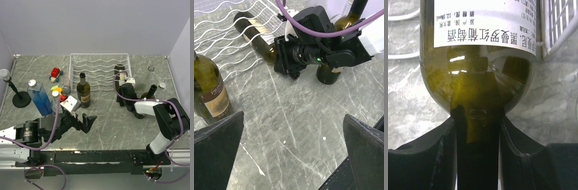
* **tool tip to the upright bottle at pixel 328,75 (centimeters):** 38.6
